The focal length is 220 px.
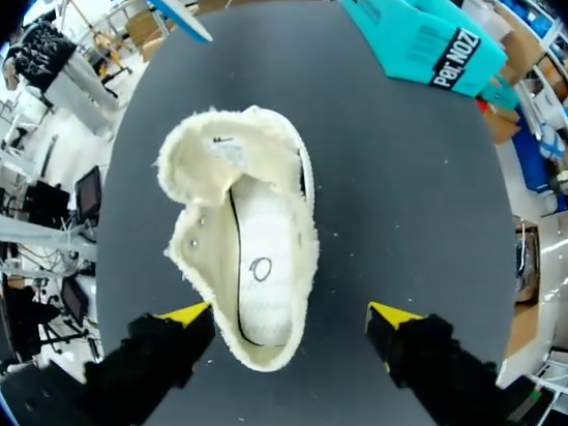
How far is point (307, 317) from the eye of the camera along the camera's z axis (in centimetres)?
21.0

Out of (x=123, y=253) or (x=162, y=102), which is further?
(x=162, y=102)

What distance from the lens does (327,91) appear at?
27.6cm

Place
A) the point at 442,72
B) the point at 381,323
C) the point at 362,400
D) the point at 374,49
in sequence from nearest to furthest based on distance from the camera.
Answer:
the point at 381,323 < the point at 362,400 < the point at 442,72 < the point at 374,49

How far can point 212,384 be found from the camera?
19.5cm

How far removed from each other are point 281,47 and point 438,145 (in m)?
0.311

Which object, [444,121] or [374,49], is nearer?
[444,121]

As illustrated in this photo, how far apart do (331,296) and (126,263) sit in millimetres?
270

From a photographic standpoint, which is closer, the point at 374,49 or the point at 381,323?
the point at 381,323

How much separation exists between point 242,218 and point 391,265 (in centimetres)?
17.2

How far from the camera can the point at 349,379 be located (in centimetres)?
18.8

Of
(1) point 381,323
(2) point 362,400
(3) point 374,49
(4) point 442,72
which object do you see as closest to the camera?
(1) point 381,323

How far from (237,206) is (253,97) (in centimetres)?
16.8

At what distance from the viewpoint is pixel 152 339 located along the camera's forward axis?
0.185 feet

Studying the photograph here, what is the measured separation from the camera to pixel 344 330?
20.4 cm

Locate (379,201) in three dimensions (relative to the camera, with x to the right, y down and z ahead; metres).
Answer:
(0.110, -0.014, 0.234)

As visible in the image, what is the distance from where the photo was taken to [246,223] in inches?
8.85

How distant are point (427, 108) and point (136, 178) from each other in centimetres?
46.5

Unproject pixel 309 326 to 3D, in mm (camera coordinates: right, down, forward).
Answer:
(27, 120, 208)

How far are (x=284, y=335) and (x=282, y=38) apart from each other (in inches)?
18.72

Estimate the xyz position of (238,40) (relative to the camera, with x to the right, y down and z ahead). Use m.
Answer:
(-0.092, -0.347, 0.327)

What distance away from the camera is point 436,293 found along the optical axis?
0.204 meters

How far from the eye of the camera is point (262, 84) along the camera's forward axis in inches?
11.28
